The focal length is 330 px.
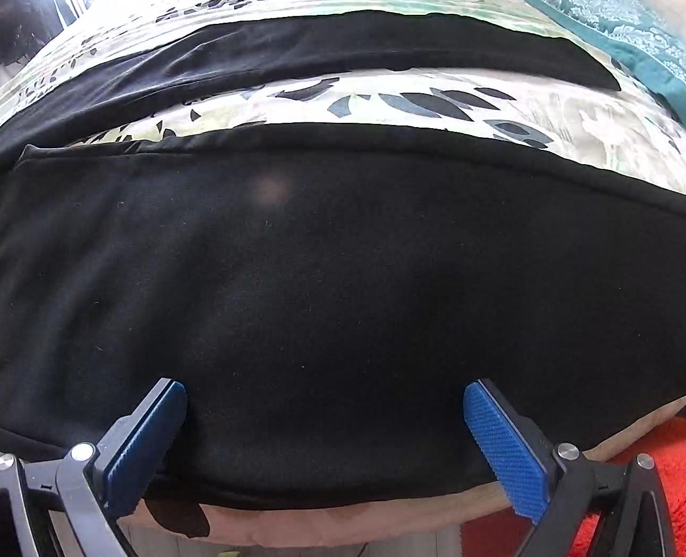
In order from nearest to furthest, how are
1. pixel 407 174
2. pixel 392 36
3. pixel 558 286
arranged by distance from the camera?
pixel 558 286 < pixel 407 174 < pixel 392 36

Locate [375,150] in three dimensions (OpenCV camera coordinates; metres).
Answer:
(0.016, -0.061, 0.148)

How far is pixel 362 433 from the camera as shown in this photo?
0.310ft

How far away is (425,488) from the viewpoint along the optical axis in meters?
0.087

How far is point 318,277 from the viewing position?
11.8 centimetres

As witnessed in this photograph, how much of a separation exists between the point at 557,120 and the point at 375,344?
0.213 m

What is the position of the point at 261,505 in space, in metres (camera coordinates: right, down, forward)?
(-0.026, 0.076, 0.087)

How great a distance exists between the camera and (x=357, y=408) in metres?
0.098

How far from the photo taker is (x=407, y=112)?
6.85 inches

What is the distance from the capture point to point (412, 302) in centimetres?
11.4

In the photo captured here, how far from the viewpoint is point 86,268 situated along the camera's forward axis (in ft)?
0.394

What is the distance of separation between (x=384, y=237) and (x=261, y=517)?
0.388 feet

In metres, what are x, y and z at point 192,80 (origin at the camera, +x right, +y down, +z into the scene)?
(-0.112, -0.153, 0.197)

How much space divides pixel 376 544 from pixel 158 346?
1.741 feet

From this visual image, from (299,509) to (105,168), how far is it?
7.99 inches

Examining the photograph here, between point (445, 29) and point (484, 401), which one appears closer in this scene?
point (484, 401)

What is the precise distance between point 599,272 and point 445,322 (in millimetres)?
89

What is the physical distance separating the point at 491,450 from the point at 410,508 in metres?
0.041

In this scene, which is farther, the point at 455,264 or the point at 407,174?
the point at 407,174

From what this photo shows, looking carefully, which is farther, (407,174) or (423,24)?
(423,24)

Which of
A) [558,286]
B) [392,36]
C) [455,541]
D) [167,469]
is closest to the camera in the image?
[167,469]

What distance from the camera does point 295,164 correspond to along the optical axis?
0.145m

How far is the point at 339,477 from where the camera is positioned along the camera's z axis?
0.088 m
